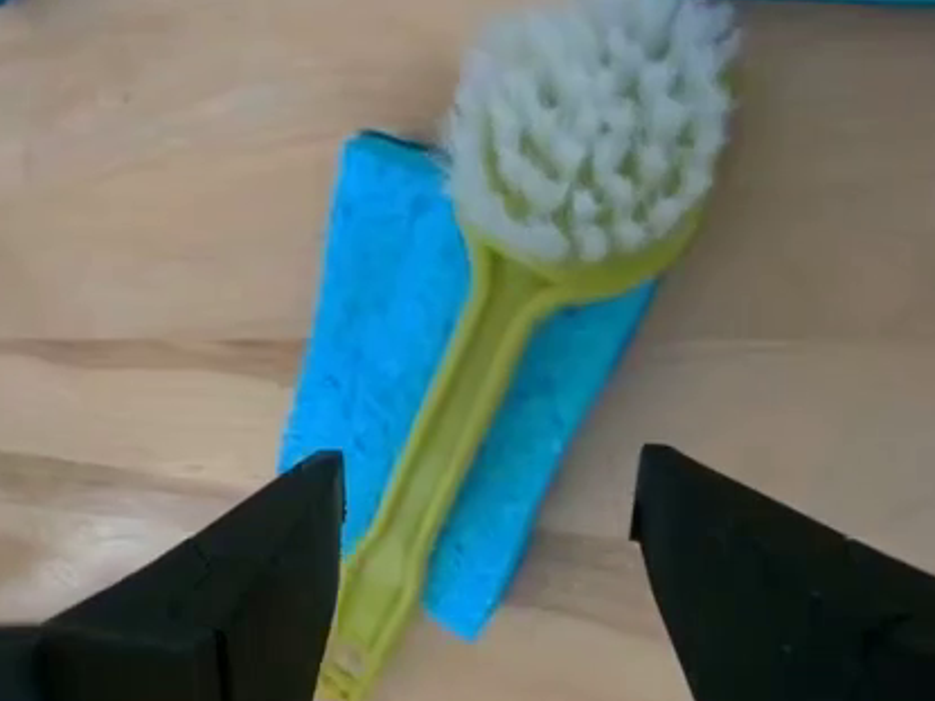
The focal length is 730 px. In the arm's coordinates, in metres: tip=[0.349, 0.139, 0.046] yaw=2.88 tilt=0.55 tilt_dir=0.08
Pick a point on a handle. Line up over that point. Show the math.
Handle: pixel (447, 442)
Going straight down, the gripper lands at: (558, 379)
Gap right in the picture ~ -0.018 m
Gap up in the picture ~ -0.015 m
Picture right, in the arm's axes = (cos(yaw), sin(yaw)) = (cos(2.88), sin(2.88)) = (-0.966, 0.259)
Picture up, in the arm's axes = (-sin(yaw), cos(yaw)) = (-0.259, -0.966)
Move = gap right * picture right + gap up * picture up = -0.018 * (-0.966, 0.259) + (-0.015) * (-0.259, -0.966) = (0.021, 0.010) m
New position = tip + move = (0.349, 0.139) + (0.021, 0.010) = (0.370, 0.149) m
Length of the move = sqrt(0.021**2 + 0.010**2) = 0.023 m
Already lined up (within 0.02 m)? 0.023 >= 0.02, so no
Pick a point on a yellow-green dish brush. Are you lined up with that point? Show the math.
Yellow-green dish brush: pixel (467, 370)
Going straight down, the gripper lands at: (558, 379)
Gap right in the picture ~ -0.014 m
Gap up in the picture ~ 0.002 m
Picture right, in the arm's axes = (cos(yaw), sin(yaw)) = (cos(2.88), sin(2.88)) = (-0.966, 0.259)
Picture up, in the arm's axes = (-sin(yaw), cos(yaw)) = (-0.259, -0.966)
Move = gap right * picture right + gap up * picture up = -0.014 * (-0.966, 0.259) + 0.002 * (-0.259, -0.966) = (0.013, -0.006) m
New position = tip + move = (0.349, 0.139) + (0.013, -0.006) = (0.362, 0.133) m
Length of the move = sqrt(0.013**2 + (-0.006)**2) = 0.014 m
Lined up (within 0.02 m)? 0.014 < 0.02, so yes
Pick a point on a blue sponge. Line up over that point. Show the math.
Blue sponge: pixel (368, 325)
Going straight down, the gripper lands at: (558, 379)
Gap right in the picture ~ -0.041 m
Gap up in the picture ~ 0.001 m
Picture right, in the arm's axes = (cos(yaw), sin(yaw)) = (cos(2.88), sin(2.88)) = (-0.966, 0.259)
Picture up, in the arm's axes = (-sin(yaw), cos(yaw)) = (-0.259, -0.966)
Move = gap right * picture right + gap up * picture up = -0.041 * (-0.966, 0.259) + 0.001 * (-0.259, -0.966) = (0.039, -0.012) m
New position = tip + move = (0.349, 0.139) + (0.039, -0.012) = (0.388, 0.127) m
Length of the move = sqrt(0.039**2 + (-0.012)**2) = 0.041 m
Already lined up (within 0.02 m)? 0.041 >= 0.02, so no
